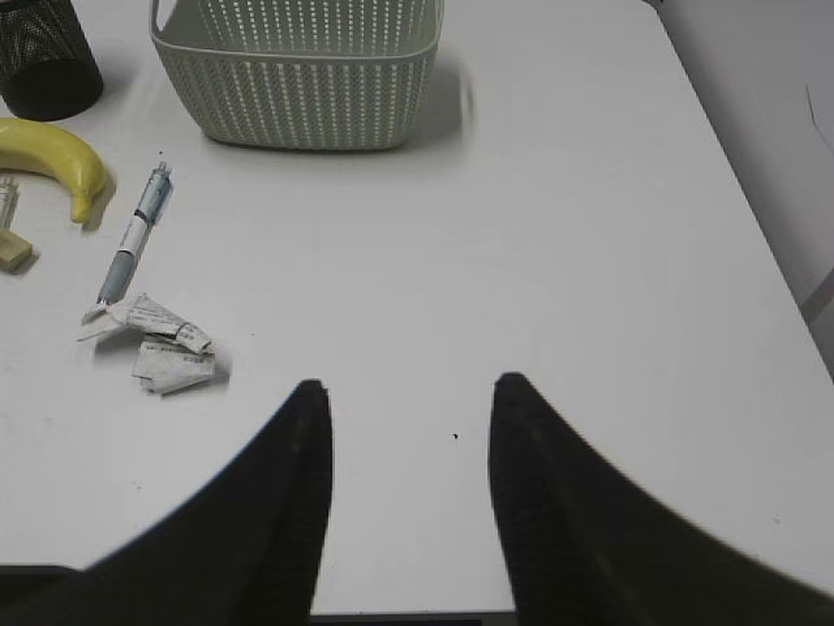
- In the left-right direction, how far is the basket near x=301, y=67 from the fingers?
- Left: 68 mm.
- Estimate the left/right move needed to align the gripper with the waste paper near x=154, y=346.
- Left: 146 mm.
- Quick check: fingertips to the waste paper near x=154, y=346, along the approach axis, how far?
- ~229 mm.
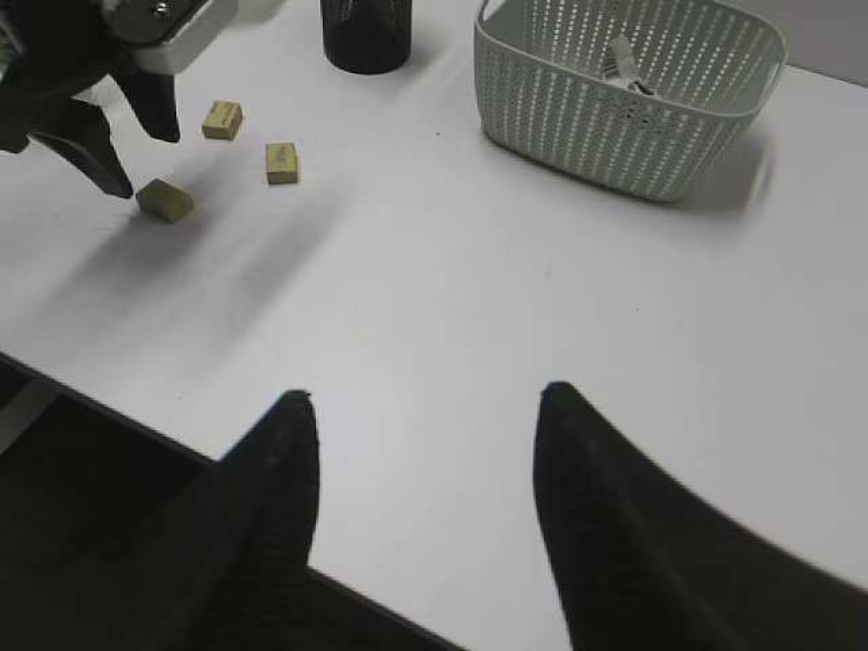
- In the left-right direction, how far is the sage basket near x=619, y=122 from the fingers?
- Right: 132 mm.
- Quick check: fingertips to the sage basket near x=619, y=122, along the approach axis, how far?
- ~348 mm.
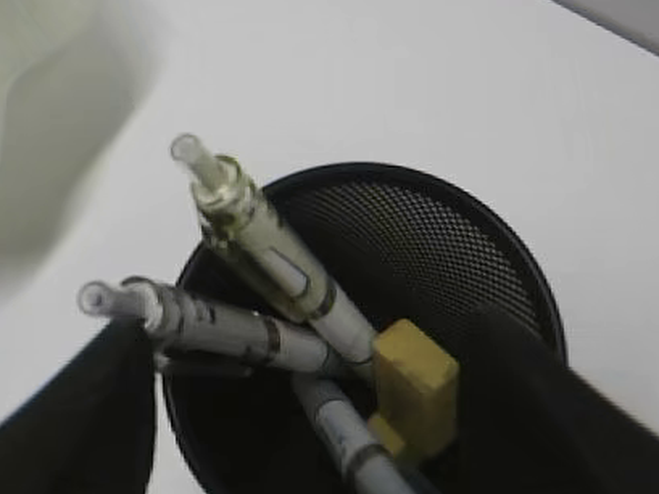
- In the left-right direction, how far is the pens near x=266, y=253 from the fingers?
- Left: 8 mm.
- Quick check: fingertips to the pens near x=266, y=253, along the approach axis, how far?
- ~40 mm.
